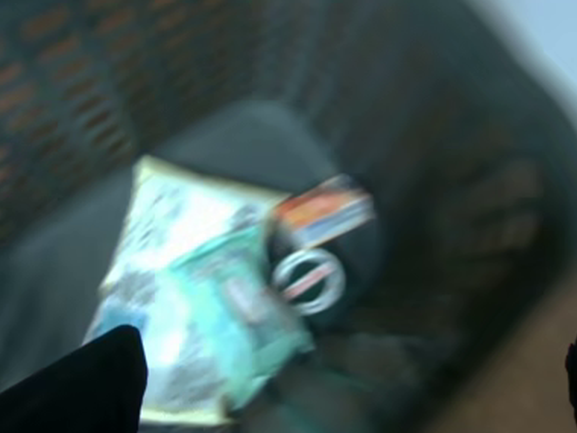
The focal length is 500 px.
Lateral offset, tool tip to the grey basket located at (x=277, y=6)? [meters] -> Left: 0.061 m.
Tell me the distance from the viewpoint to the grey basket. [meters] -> 0.393 m.
